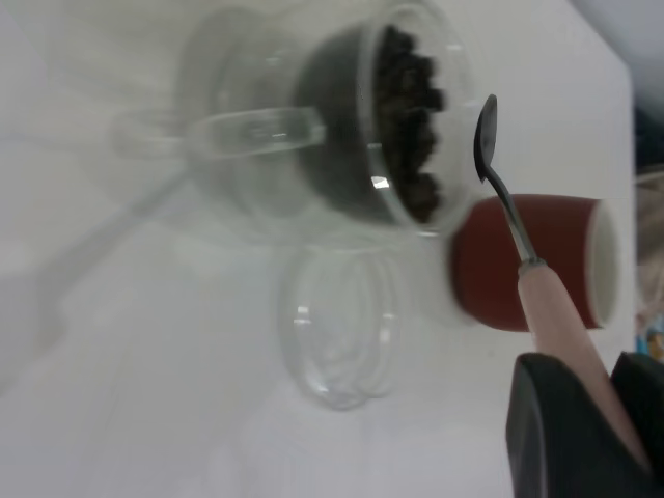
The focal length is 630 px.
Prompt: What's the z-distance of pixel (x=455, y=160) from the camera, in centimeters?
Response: 27cm

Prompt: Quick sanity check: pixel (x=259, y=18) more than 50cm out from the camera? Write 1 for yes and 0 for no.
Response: 0

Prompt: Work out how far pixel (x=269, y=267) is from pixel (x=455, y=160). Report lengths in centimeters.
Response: 9cm

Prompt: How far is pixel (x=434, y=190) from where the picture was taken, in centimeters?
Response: 25cm

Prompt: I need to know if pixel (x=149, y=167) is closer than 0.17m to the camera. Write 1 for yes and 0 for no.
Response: 0

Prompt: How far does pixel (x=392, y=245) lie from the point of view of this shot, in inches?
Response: 14in

